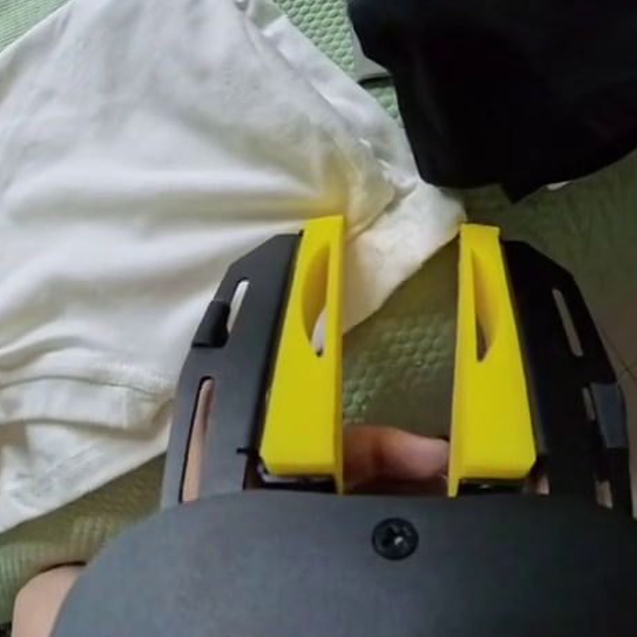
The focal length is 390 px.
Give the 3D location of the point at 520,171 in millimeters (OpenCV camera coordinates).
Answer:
(94, -68, 154)

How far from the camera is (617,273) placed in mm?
219

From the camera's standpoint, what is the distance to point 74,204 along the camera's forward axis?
232 millimetres

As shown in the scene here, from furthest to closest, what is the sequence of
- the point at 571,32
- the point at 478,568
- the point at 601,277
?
the point at 601,277, the point at 571,32, the point at 478,568

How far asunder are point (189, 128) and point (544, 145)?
8.02 inches

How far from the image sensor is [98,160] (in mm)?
232

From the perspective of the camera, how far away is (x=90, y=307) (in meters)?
0.222

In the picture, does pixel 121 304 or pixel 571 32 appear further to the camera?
pixel 121 304

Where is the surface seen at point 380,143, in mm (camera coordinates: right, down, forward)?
(32, -96, 196)

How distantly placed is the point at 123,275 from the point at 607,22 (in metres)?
0.296

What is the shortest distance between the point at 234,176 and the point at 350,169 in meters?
0.071

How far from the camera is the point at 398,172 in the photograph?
18.6 cm

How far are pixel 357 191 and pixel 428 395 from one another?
127 mm

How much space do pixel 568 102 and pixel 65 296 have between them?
11.89 inches

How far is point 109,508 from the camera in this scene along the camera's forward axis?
236 millimetres

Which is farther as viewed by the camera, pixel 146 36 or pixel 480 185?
pixel 146 36

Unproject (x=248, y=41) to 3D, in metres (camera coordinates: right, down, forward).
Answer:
(-0.049, -0.159, 0.191)

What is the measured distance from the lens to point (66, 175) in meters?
0.237

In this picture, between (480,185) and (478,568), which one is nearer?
(478,568)

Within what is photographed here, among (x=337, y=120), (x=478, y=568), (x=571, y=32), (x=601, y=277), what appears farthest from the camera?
(x=601, y=277)

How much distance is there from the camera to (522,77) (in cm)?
12.7

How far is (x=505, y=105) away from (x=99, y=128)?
0.863ft

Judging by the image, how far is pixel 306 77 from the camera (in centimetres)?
19.6
